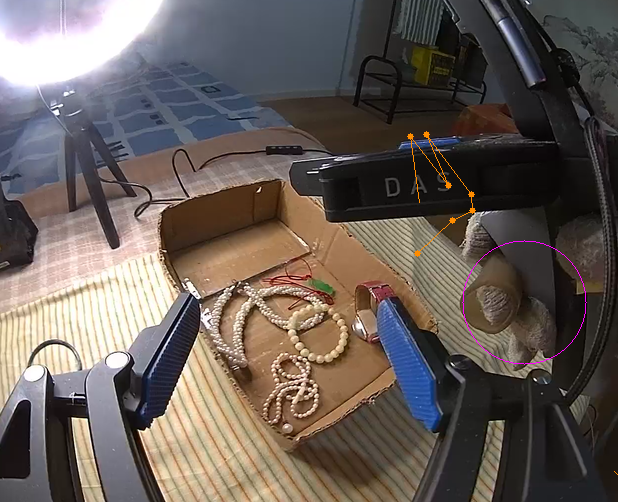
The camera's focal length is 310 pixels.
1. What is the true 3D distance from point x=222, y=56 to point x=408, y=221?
around 153 cm
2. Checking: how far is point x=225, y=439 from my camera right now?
around 21 cm
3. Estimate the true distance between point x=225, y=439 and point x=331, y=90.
around 223 cm
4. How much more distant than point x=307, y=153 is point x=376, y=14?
around 116 cm
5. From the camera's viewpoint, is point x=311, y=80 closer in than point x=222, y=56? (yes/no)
no
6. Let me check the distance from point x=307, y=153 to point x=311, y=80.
around 161 cm
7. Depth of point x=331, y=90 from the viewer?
around 200 cm
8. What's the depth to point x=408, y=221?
around 44 cm
